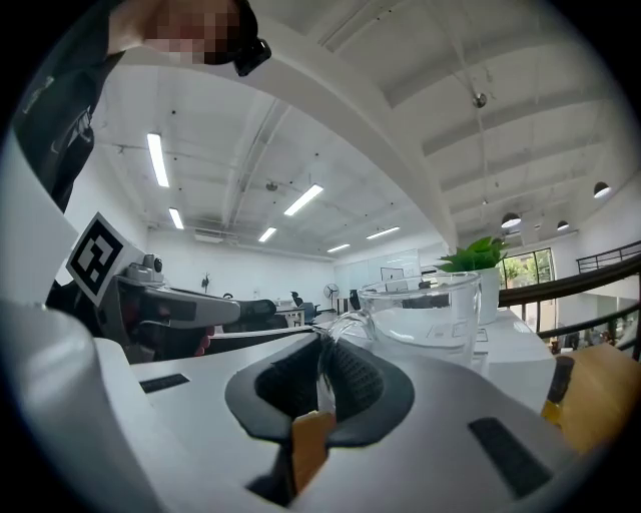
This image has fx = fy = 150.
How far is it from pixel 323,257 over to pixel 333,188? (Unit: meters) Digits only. 3.64
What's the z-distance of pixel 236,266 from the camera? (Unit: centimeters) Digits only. 564
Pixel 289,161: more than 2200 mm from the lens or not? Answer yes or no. Yes.
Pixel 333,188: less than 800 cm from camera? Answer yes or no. Yes.
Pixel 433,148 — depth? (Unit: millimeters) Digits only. 2501
